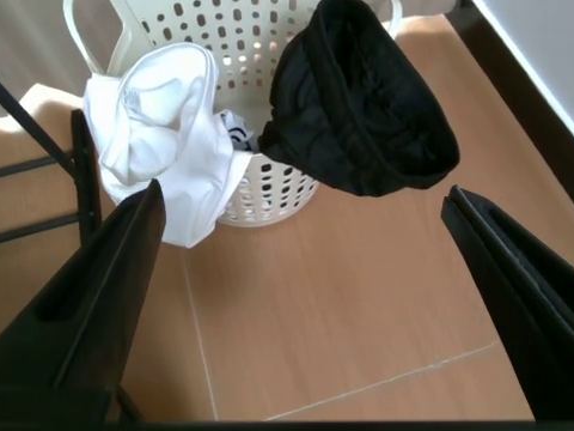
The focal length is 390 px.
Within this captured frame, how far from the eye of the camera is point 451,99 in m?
0.959

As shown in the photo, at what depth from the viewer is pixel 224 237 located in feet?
2.555

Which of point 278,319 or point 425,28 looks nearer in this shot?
point 278,319

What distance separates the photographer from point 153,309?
71.8 centimetres

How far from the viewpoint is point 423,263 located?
759mm

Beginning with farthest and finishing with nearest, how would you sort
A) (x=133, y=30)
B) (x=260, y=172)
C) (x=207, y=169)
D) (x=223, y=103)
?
(x=223, y=103)
(x=133, y=30)
(x=260, y=172)
(x=207, y=169)

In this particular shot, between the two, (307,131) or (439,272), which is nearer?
(307,131)

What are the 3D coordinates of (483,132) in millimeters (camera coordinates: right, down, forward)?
(462, -196, 918)

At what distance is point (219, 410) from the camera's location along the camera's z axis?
648mm

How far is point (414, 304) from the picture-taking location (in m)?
0.726

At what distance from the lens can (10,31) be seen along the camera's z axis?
0.744m

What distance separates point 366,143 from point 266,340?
16.63 inches

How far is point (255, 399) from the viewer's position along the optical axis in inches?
25.80

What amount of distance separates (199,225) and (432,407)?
1.644 feet

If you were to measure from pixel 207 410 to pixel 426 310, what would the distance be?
42.7 cm

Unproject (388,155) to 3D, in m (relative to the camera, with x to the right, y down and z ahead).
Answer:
(0.120, -0.072, 0.462)

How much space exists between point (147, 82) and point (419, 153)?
0.348 meters

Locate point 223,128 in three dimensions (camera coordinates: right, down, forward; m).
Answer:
(-0.072, -0.097, 0.433)

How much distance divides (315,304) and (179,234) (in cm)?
33.2

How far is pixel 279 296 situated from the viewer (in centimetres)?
73.0

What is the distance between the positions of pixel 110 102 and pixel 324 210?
18.06 inches

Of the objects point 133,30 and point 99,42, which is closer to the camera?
point 133,30

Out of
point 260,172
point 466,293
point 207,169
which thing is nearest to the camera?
point 207,169
